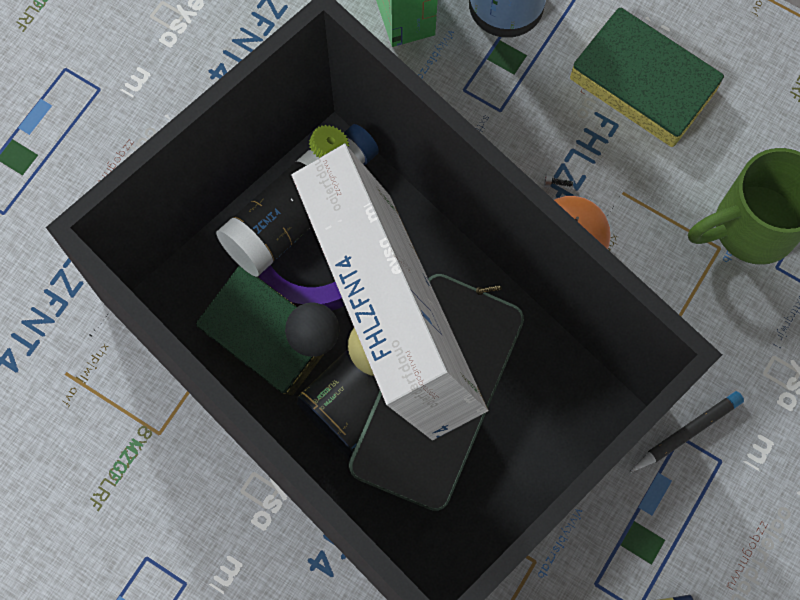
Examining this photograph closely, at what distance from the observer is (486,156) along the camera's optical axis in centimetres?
87.4

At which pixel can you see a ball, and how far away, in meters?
(312, 329), 0.914 meters

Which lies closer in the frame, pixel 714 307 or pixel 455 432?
pixel 455 432

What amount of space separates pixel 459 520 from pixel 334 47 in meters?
0.369

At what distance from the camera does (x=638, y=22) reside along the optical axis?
106.5 centimetres

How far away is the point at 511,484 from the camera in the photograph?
97.5 centimetres

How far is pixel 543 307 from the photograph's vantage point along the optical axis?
1014 mm

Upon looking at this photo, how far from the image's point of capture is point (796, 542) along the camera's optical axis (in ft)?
3.168

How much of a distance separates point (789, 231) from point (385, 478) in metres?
0.358

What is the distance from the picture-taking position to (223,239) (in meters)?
0.951

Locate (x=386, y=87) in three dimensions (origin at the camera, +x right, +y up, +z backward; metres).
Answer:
(-0.010, 0.155, -0.923)

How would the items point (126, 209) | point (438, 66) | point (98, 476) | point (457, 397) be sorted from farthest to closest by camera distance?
point (438, 66) > point (98, 476) > point (126, 209) > point (457, 397)

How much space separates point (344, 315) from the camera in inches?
39.93

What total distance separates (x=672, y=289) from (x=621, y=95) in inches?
6.52

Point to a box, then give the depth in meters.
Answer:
[388,295], 0.785 meters

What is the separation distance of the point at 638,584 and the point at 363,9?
531 mm

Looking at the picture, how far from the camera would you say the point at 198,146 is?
3.007ft

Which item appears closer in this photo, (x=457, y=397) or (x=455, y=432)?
(x=457, y=397)

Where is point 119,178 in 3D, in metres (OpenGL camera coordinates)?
(-0.192, 0.083, -0.868)
